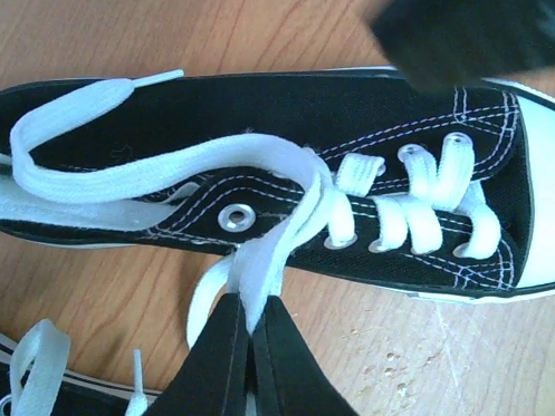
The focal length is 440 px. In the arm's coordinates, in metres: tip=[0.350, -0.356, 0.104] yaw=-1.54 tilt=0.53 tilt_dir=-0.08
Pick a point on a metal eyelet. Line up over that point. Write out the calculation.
Metal eyelet: at (236, 218)
Where the gripper would land: (251, 321)
Error right in the image ≈ -0.002 m
Error up in the image ≈ 0.022 m
Image right, in the arm's axes = (cos(yaw), sin(yaw)) = (cos(-1.54), sin(-1.54)) = (0.031, -1.000)
Image up, in the arm's axes = (-sin(yaw), cos(yaw)) = (1.000, 0.031)
Move = error right * image right + error up * image up = -0.002 * (0.031, -1.000) + 0.022 * (1.000, 0.031) = (0.022, 0.003) m
New position = tip + move = (0.350, -0.356) + (0.022, 0.003) = (0.372, -0.353) m
Distance to move = sqrt(0.022^2 + 0.003^2) = 0.022 m
Lined up to begin with (within 0.02 m)? 0.022 >= 0.02, so no
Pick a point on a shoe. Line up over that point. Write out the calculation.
Shoe: at (467, 194)
Where the gripper would land: (251, 321)
Error right in the image ≈ 0.075 m
Error up in the image ≈ 0.029 m
Image right, in the arm's axes = (cos(yaw), sin(yaw)) = (cos(-1.54), sin(-1.54)) = (0.031, -1.000)
Image up, in the arm's axes = (-sin(yaw), cos(yaw)) = (1.000, 0.031)
Move = error right * image right + error up * image up = 0.075 * (0.031, -1.000) + 0.029 * (1.000, 0.031) = (0.031, -0.074) m
New position = tip + move = (0.350, -0.356) + (0.031, -0.074) = (0.381, -0.430) m
Distance to move = sqrt(0.031^2 + (-0.074)^2) = 0.080 m
Lined up to begin with (within 0.02 m)? 0.080 >= 0.02, so no
